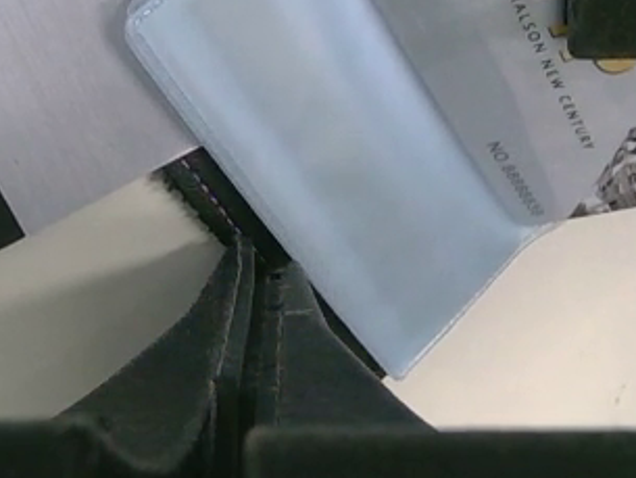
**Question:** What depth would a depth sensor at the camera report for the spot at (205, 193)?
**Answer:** 14.1 cm

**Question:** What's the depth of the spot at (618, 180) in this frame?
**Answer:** 15.0 cm

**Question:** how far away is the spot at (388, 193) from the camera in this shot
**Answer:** 15.2 cm

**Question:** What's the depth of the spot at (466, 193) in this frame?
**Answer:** 16.0 cm

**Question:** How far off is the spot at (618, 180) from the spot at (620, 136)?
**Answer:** 1.0 cm

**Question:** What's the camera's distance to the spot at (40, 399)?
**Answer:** 14.1 cm

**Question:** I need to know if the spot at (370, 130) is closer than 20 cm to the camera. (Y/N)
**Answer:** Y

